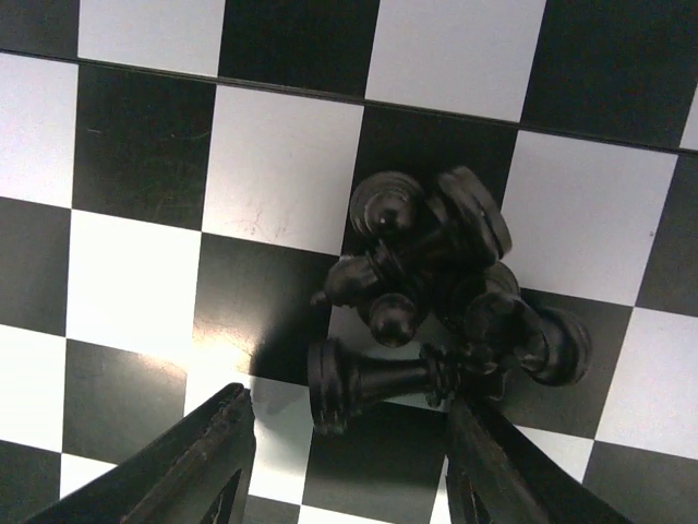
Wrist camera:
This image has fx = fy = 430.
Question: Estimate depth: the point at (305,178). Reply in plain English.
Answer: Relative to the camera, the point at (305,178) sits at a depth of 0.091 metres.

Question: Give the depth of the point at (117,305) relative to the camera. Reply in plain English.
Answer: The point at (117,305) has a depth from the camera of 0.100 metres.

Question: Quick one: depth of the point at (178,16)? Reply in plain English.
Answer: Relative to the camera, the point at (178,16) sits at a depth of 0.088 metres.

